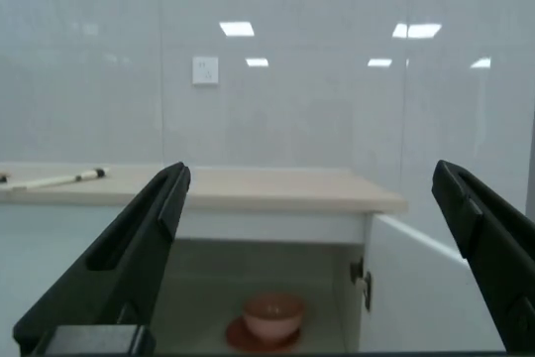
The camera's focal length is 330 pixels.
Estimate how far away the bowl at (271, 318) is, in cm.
70.1
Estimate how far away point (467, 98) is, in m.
1.028
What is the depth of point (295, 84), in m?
1.050
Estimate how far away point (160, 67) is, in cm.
105.3
